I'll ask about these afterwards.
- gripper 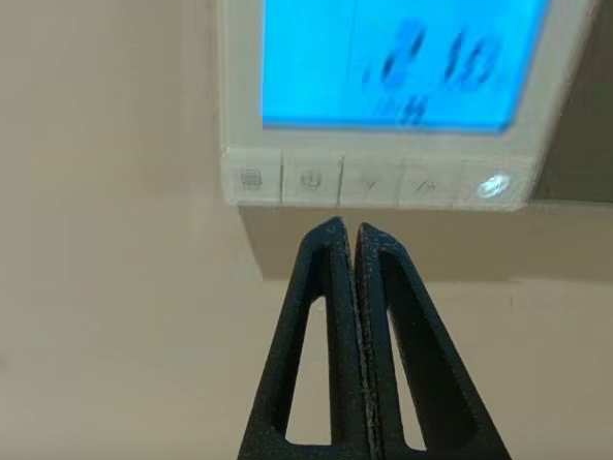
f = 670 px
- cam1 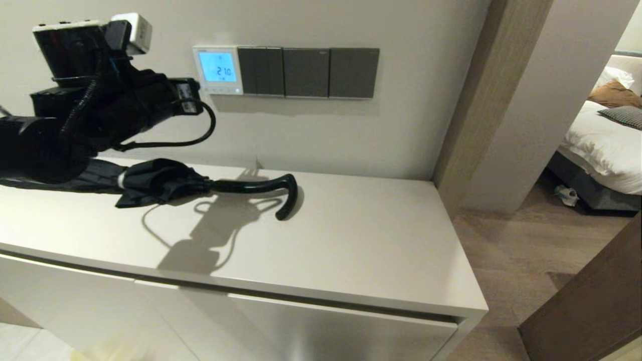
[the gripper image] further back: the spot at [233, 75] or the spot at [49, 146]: The spot at [49, 146].
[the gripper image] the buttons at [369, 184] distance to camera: 0.185 m.
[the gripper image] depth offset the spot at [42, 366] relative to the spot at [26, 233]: 0.039 m.
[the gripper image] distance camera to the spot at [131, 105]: 0.188 m.
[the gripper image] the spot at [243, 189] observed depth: 0.184 m.
